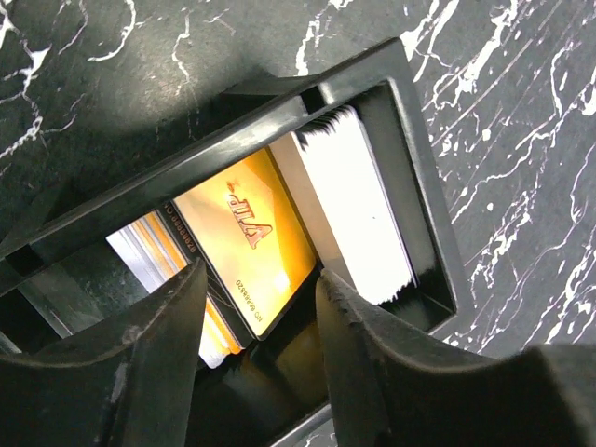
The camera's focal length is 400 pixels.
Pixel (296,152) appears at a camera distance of 14.5 cm.
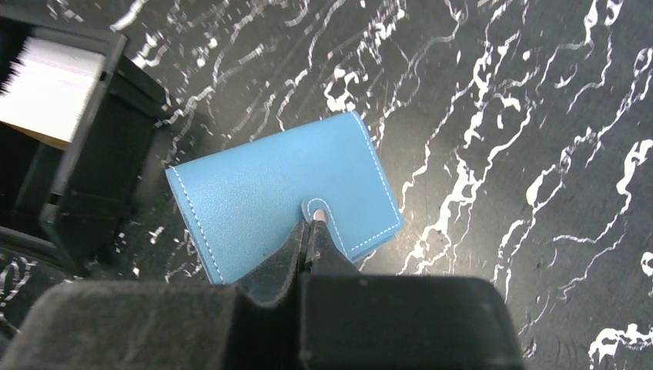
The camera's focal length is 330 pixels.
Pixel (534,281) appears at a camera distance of 26.3 cm.
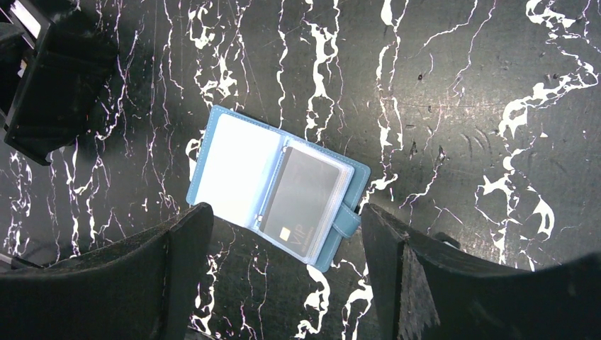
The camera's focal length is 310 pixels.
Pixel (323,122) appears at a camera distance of 27.1 cm.
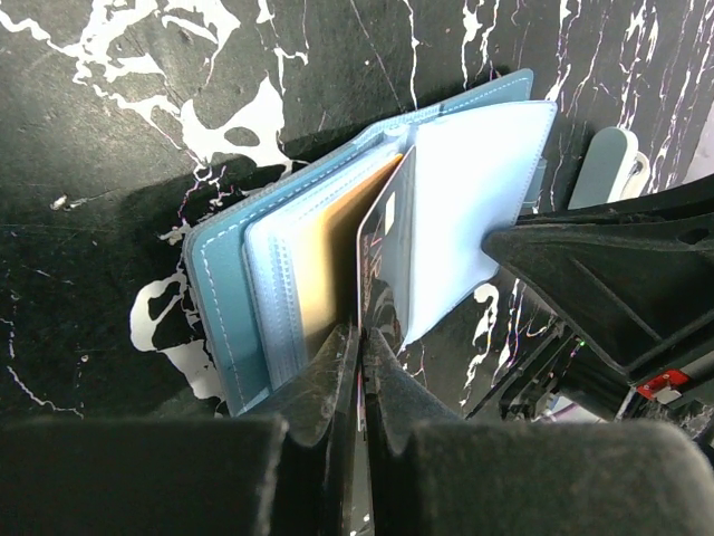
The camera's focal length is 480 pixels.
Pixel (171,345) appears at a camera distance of 13.0 cm.
